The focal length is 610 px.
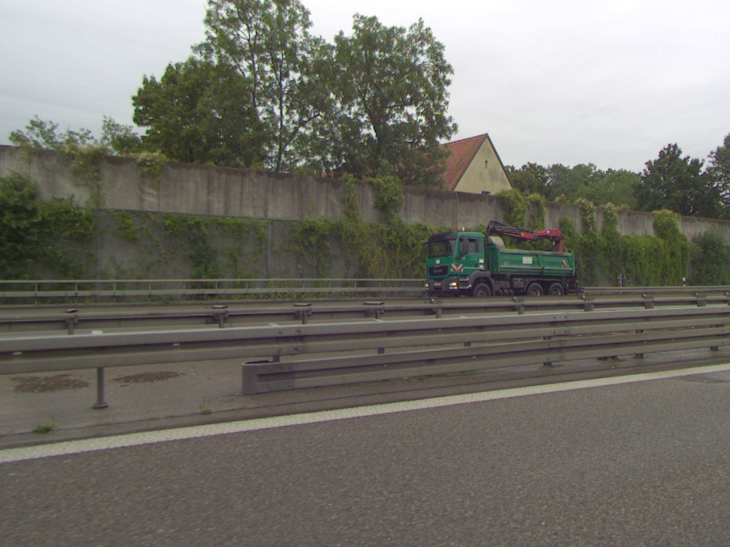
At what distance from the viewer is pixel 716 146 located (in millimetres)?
66256

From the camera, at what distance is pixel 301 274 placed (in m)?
28.0

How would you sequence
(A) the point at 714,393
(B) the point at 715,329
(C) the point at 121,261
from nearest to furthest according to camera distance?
(A) the point at 714,393 < (B) the point at 715,329 < (C) the point at 121,261

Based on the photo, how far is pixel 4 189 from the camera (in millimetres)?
23192

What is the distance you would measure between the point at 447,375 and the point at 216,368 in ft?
9.57

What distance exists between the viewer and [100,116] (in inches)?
2708

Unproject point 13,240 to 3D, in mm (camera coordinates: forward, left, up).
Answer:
(23647, 13434, 1231)

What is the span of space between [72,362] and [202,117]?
29.8 metres

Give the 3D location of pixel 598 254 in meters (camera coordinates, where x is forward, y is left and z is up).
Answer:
(43.45, -16.90, 1.31)

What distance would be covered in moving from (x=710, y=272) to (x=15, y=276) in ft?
170

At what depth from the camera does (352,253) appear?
31.9 metres

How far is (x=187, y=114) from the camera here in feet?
117

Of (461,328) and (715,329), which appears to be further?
(715,329)

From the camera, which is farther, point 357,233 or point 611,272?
point 611,272

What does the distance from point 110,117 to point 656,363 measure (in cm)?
7191

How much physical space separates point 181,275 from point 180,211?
3221 mm

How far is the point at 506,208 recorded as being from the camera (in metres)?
39.0

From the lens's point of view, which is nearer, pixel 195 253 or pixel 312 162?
pixel 195 253

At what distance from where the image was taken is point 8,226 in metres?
23.6

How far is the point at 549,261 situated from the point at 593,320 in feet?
66.7

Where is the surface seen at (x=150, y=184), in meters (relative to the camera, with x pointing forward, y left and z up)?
(26.95, 9.40, 3.77)

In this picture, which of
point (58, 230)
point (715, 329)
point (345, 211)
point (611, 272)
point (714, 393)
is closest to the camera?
point (714, 393)

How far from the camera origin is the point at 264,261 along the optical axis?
29344 mm
